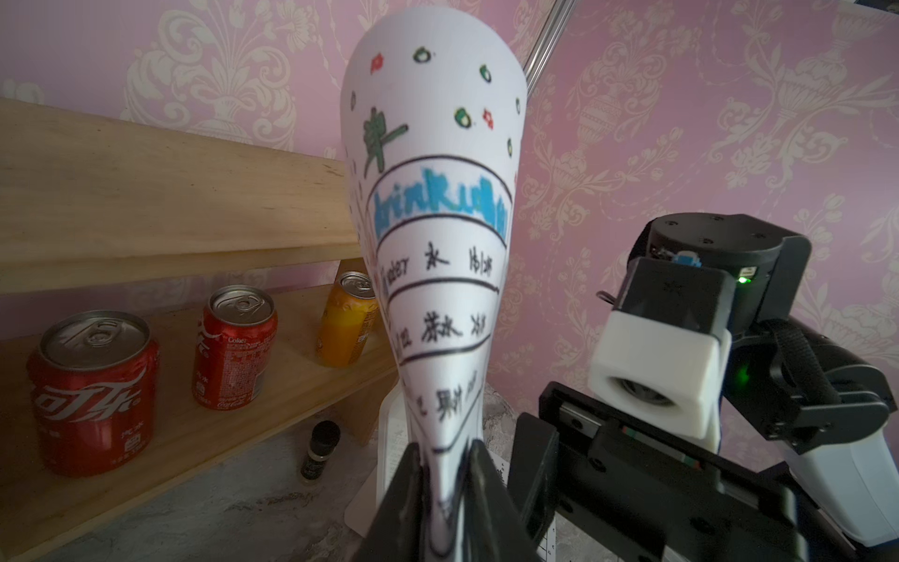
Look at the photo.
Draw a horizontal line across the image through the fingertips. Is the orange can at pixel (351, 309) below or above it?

above

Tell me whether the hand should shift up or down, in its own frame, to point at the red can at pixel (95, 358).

down

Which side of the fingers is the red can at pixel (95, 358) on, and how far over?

9.3 in left

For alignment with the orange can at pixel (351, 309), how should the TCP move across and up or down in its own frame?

4.6 in left, then 4.8 in down

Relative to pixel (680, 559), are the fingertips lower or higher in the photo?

higher

